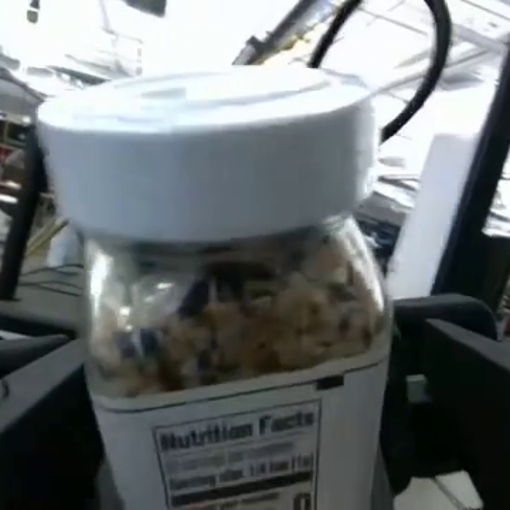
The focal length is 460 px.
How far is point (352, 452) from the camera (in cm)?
7.2
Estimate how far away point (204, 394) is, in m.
0.064
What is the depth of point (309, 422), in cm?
6.8
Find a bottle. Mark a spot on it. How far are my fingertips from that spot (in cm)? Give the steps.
Where the fingertips would meet: at (277, 339), depth ≈ 11.0 cm
Bottle: at (210, 163), depth ≈ 5.5 cm
Ahead = object depth − fingertip depth = 5.5 − 11.0 = -5.5 cm
Right of the fingertips ≈ -1.3 cm
Down from the fingertips ≈ -3.1 cm
Total distance = √(ahead² + right² + down²) = √((-5.5)² + (-1.3)² + (-3.1)²) = 6.4 cm
